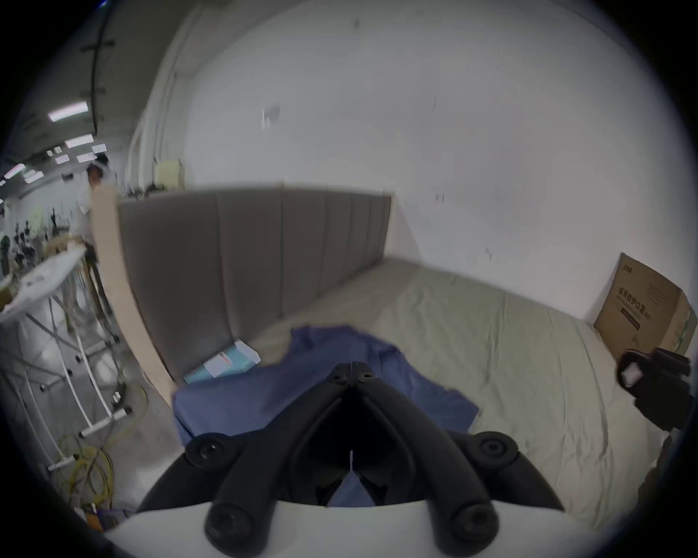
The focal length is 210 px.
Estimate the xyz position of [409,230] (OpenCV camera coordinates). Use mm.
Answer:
(341, -283, 1122)

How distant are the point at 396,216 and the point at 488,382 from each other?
0.97m

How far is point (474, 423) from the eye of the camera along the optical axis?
283 millimetres

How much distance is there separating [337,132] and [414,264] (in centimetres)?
96.8

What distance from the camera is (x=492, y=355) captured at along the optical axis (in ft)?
1.51

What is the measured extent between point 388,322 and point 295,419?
52.9 cm

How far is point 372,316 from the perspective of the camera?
58.9 cm

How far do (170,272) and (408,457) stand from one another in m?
0.36

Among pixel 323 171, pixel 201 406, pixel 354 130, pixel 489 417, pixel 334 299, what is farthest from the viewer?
pixel 323 171

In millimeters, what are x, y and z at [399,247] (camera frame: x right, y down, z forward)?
(296, -193, 1185)

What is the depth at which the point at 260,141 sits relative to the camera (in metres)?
1.43

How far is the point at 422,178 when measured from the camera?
98.6 cm

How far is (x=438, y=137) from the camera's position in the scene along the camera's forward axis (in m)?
0.86

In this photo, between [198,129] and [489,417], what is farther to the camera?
[198,129]

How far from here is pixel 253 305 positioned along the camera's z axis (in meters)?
0.43

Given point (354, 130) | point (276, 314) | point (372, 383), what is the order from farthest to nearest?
point (354, 130), point (276, 314), point (372, 383)

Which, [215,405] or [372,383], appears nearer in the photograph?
[372,383]

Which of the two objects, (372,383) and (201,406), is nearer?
(372,383)

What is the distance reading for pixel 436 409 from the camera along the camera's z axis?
0.32 m

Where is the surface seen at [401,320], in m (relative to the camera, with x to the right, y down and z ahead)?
(0.152, 0.119, 0.585)

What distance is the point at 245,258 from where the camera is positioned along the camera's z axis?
1.228ft

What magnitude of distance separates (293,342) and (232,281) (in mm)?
190

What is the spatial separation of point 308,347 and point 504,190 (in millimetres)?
1118
